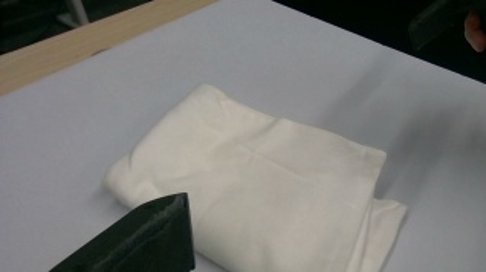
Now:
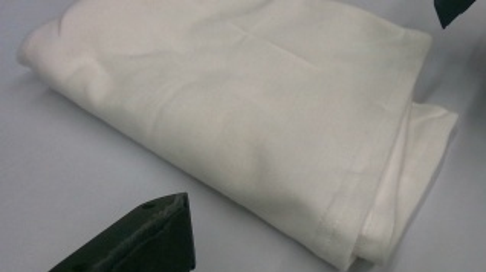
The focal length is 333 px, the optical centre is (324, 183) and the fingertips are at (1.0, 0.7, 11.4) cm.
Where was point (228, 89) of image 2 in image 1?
[242, 201]
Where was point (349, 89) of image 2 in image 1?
[326, 195]
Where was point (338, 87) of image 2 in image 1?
[319, 194]
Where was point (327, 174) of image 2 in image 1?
[311, 265]
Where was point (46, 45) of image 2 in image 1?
[121, 176]
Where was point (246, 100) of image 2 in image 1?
[255, 209]
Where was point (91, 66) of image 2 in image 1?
[150, 189]
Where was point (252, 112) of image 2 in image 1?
[260, 219]
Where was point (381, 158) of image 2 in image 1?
[348, 249]
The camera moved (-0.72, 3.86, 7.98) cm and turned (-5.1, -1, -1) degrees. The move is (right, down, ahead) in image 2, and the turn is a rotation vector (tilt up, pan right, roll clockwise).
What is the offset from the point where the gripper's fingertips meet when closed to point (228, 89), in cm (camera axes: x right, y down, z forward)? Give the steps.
Match in image 1: (242, 201)
Lens distortion: small
Without the rotation = (242, 201) rotated by (5.1, 1, 1) degrees = (248, 170)
Shift in y = 170 - 89 = 81 px
Pixels from centre = 170 - 183 = -13 px
Depth = (focal length * move down - pixels from centre * move ahead) / shift = (333 * 3.86 - (-13) * 7.98) / 81 = (1285.38 - (-103.74)) / 81 = 1389.12 / 81 = 17.1 cm
Right of the camera = (x - centre x) * depth / focal length = (228 - 324) * 17.1 / 333 = -4.9 cm
Down from the camera = (y - centre y) * depth / focal length = (89 - 183) * 17.1 / 333 = -4.8 cm
Offset = (right, down, depth) - fingertips = (-4.9, -4.8, 17.1) - (1.0, 0.7, 11.4) = (-5.9, -5.5, 5.7) cm
Between the fingers? no
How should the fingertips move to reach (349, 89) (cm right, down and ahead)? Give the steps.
Match in image 1: (326, 195)
Lens distortion: small
Without the rotation = (326, 195) rotated by (5.1, 1, 1) degrees = (332, 165)
Shift in y = 165 - 89 = 76 px
Pixels from centre = 165 - 183 = -18 px
Depth = (focal length * move down - pixels from centre * move ahead) / shift = (333 * 3.86 - (-18) * 7.98) / 76 = (1285.38 - (-143.64)) / 76 = 1429.02 / 76 = 18.8 cm
Right of the camera = (x - centre x) * depth / focal length = (349 - 324) * 18.8 / 333 = 1.4 cm
Down from the camera = (y - centre y) * depth / focal length = (89 - 183) * 18.8 / 333 = -5.3 cm
Offset = (right, down, depth) - fingertips = (1.4, -5.3, 18.8) - (1.0, 0.7, 11.4) = (0.4, -6.0, 7.4) cm
Between the fingers? no
